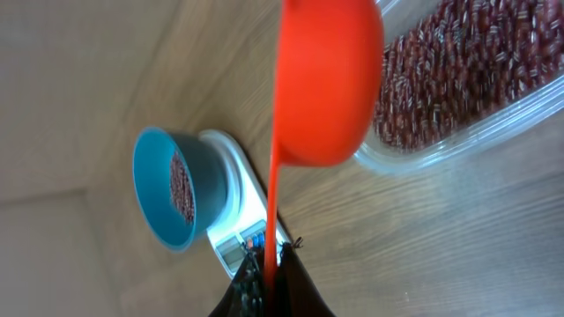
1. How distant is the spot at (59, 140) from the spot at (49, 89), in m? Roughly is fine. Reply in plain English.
Roughly 0.20 m in a straight line.
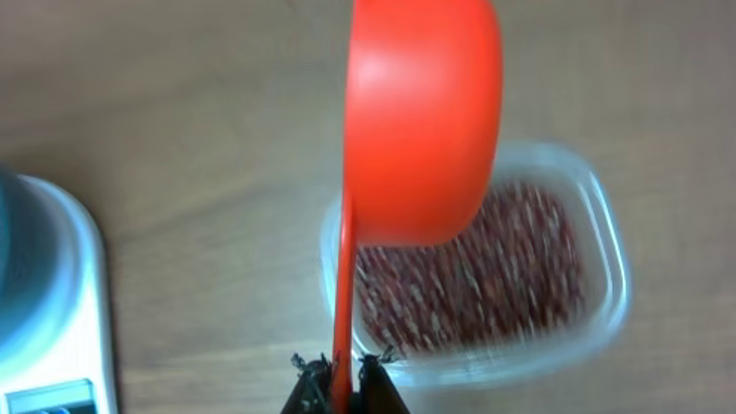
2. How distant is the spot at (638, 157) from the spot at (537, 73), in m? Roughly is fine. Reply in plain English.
Roughly 0.09 m in a straight line.
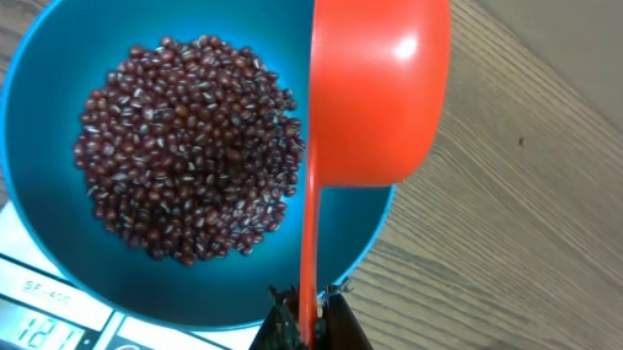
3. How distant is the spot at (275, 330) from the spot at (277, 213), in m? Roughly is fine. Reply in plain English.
Roughly 0.16 m in a straight line.
